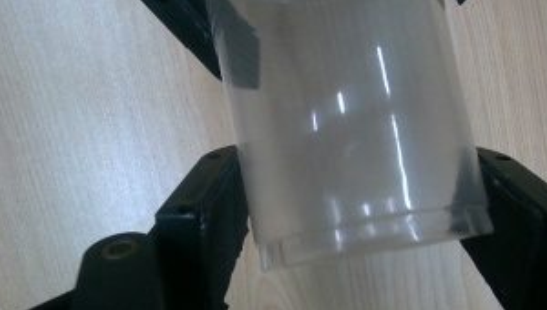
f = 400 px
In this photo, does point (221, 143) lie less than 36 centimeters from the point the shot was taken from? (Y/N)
Y.
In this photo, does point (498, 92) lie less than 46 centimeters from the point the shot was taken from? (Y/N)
Y.
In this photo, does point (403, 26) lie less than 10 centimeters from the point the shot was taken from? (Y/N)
Y.
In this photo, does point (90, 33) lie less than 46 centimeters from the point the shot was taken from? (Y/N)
Y.
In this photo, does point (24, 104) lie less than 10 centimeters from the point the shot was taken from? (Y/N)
N.
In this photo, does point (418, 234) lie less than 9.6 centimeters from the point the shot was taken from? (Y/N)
Y.
